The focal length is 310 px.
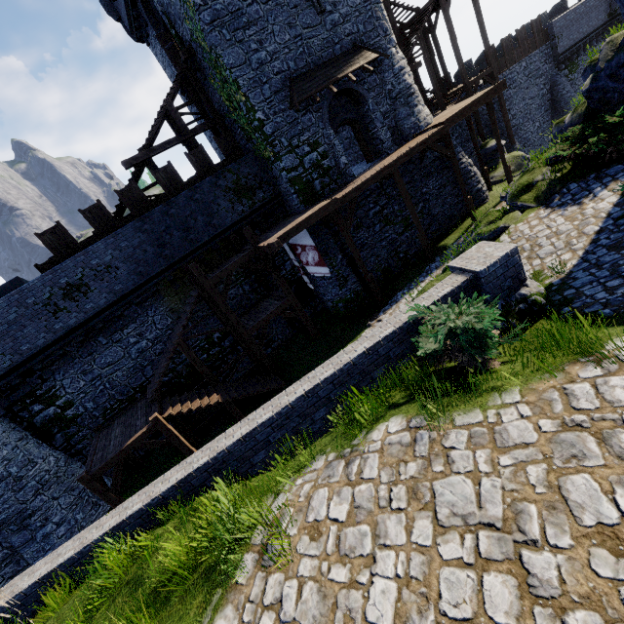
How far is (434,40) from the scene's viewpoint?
25.5m

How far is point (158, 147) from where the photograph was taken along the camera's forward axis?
1644 centimetres

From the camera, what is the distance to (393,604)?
9.12 ft

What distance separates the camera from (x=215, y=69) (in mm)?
15055

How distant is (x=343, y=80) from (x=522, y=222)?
12.2 meters

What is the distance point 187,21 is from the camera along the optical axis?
570 inches

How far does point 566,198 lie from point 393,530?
12433 mm

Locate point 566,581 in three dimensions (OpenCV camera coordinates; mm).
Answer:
(1926, 2037, 2357)

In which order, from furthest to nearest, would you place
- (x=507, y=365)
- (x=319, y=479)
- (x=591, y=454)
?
(x=507, y=365) → (x=319, y=479) → (x=591, y=454)

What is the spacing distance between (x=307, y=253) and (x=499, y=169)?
1874 centimetres

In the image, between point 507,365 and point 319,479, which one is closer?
point 319,479

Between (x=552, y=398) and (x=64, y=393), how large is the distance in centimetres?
1906

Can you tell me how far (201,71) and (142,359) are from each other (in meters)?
15.5

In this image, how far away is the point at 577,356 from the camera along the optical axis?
11.9 feet

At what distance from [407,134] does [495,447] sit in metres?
19.6

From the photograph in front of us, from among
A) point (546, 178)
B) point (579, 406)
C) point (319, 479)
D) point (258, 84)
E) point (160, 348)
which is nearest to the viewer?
point (579, 406)

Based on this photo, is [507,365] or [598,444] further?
[507,365]

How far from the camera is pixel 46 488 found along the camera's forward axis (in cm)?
1310

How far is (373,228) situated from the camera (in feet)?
59.6

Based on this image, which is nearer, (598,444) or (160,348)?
(598,444)

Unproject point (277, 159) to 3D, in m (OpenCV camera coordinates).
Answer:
(-1.80, -7.94, 16.23)

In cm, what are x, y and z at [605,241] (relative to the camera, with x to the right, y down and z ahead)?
(745, -179, 791)

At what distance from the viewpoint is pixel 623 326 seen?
4281mm
